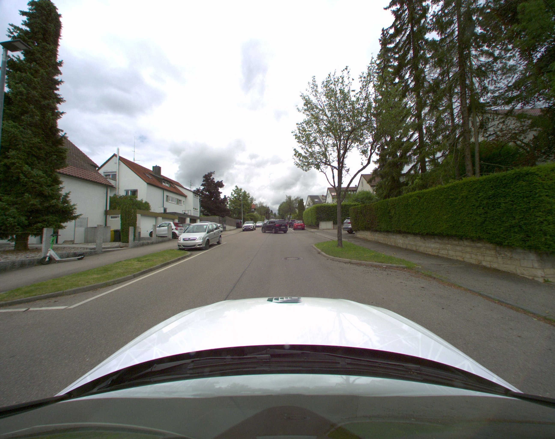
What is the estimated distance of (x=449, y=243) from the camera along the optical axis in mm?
7236

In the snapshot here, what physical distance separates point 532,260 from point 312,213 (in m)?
28.2

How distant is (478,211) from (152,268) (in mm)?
10158

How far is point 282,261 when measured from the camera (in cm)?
779

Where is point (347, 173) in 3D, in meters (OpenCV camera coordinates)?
(3.47, -2.29, 10.88)

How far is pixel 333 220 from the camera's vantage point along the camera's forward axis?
3090cm

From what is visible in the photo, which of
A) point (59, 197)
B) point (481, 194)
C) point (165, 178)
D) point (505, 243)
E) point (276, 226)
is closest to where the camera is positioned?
point (505, 243)

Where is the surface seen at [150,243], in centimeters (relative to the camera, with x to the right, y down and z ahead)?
(-932, 174, 1479)

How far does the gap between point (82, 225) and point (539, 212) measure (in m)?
23.4

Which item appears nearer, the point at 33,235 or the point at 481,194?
the point at 481,194

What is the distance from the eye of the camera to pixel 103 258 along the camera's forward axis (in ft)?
30.9

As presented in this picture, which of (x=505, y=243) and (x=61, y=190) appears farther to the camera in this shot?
(x=61, y=190)

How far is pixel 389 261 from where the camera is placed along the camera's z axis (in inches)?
265

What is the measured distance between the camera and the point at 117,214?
714 inches

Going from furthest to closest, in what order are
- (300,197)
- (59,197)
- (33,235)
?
1. (300,197)
2. (59,197)
3. (33,235)

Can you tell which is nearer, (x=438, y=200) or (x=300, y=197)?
(x=438, y=200)

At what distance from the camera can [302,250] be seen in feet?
33.8

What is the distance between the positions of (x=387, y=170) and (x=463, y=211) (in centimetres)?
608

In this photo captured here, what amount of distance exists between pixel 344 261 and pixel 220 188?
4864 centimetres

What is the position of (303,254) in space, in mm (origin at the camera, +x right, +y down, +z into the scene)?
(956, 1589, 9130)

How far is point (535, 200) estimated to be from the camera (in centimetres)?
449

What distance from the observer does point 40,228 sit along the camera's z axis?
9050mm

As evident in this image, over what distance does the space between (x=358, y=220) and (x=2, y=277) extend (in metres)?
16.3
